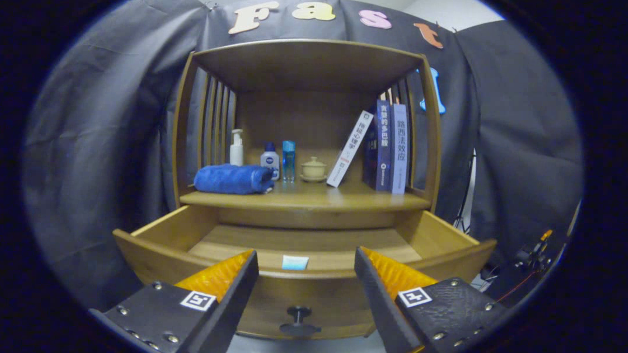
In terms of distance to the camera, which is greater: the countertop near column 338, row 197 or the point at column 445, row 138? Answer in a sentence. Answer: It's the point at column 445, row 138.
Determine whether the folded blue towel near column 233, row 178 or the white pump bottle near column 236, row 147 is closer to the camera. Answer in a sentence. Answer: The folded blue towel sits closer.
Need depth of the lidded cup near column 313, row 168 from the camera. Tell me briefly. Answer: About 582 millimeters.
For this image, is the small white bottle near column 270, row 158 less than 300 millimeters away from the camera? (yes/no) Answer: no
